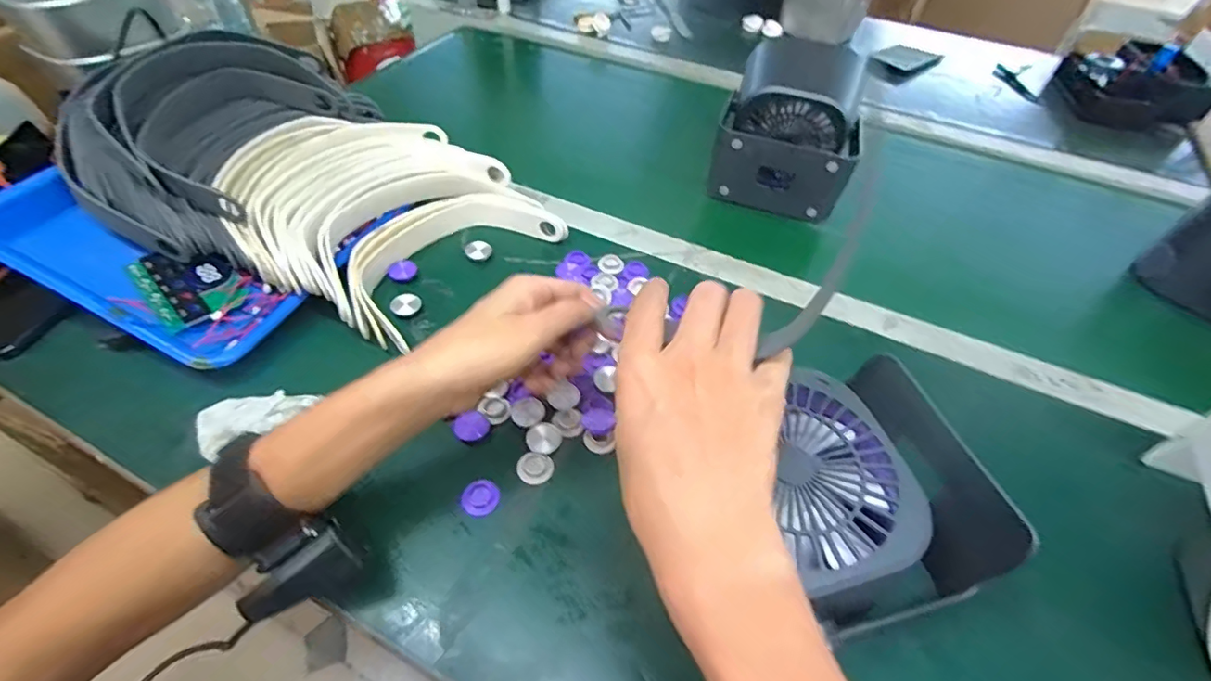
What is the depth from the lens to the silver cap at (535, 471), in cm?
37.9
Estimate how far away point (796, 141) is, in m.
0.534
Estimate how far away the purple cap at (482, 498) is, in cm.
36.3
